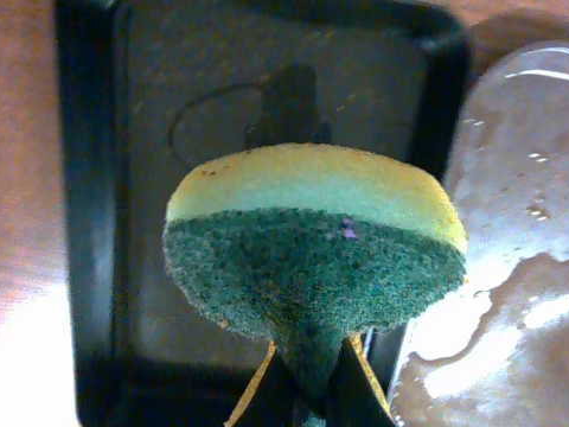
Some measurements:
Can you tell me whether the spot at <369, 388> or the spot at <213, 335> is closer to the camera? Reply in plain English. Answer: That's the spot at <369, 388>.
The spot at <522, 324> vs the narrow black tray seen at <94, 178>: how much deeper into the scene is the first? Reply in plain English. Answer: Depth difference is 49 mm.
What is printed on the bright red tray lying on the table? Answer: The tray is black, not red.
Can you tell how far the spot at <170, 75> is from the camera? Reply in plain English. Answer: Looks like 217 mm.
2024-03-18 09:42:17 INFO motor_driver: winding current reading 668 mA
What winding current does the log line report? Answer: The log line reports a winding current of 668 mA.
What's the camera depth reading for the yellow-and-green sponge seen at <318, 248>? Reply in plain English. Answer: Roughly 71 mm from the viewpoint.
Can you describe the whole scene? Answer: A gripper at the bottom edge is pinching a green and yellow sponge above a dark rectangular tray. The tray rests on a brownish surface, and a shiny, pale rounded object with wet-looking brown patches sits to its right.
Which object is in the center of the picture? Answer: A two-tone sponge.
